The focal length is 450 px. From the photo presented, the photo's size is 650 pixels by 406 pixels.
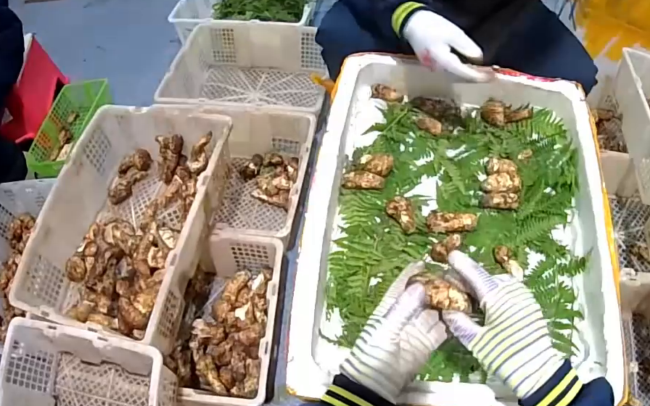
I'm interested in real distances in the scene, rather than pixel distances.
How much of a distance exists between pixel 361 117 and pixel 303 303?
378 millimetres

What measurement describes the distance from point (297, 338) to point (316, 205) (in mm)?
190

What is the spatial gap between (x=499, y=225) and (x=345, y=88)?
34.6 centimetres

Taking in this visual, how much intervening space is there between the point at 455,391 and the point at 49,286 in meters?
0.856

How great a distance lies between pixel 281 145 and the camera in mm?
1252

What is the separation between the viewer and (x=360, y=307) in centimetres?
63.0

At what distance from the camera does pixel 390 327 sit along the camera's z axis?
1.380ft

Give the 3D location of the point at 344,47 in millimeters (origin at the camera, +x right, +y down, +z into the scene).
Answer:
(29, -304, 829)

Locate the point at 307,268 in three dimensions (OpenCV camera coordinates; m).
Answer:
(-0.023, 0.085, 0.576)

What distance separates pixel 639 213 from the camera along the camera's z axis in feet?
3.479

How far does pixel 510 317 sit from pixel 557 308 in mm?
276

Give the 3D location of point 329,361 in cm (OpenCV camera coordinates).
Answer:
(0.2, 21.0, 56.9)

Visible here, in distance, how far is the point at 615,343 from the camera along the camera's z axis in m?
0.479

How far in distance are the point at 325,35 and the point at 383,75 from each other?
0.163 metres

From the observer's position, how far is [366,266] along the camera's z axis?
0.670 metres

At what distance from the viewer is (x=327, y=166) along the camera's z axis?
0.666 metres

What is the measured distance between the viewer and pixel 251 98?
137.1 centimetres

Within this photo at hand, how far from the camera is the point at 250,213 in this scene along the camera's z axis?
45.73 inches
